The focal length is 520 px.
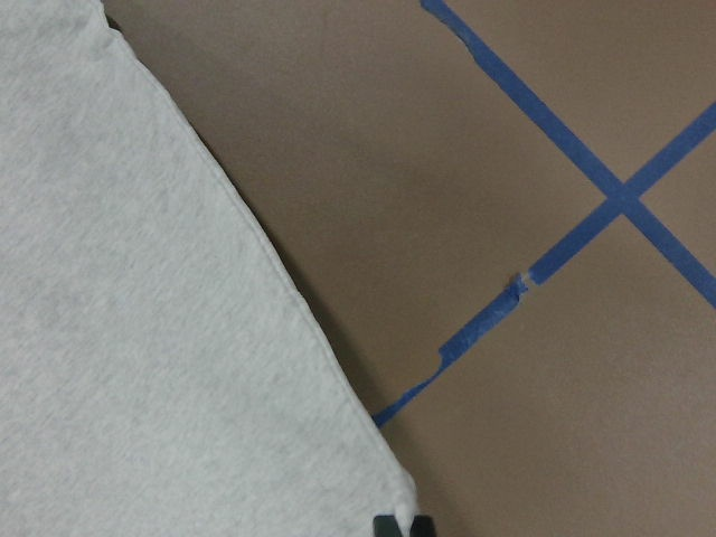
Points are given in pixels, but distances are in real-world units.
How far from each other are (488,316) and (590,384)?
0.195 ft

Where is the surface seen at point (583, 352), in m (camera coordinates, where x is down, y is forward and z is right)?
(0.043, 0.257, 0.111)

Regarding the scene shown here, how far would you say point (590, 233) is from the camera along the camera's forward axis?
257mm

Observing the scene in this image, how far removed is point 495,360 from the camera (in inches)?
10.32

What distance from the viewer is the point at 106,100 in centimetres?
28.3

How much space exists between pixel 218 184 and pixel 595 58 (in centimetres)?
20.2

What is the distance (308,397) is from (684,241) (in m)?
0.196

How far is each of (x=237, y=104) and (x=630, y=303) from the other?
0.746 ft

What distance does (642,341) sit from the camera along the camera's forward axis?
0.831 ft

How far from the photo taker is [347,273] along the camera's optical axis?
0.272m

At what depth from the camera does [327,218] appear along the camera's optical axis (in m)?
0.274

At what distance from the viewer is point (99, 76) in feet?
0.936

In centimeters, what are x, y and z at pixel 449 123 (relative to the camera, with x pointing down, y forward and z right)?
(-7.4, 26.7, 4.6)

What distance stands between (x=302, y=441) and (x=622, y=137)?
0.213m

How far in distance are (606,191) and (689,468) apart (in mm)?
140

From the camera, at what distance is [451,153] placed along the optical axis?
26.6 cm

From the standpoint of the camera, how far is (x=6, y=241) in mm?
271

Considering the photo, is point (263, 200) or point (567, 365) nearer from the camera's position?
point (567, 365)

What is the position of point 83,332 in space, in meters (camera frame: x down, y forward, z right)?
(0.033, 0.260, -0.139)
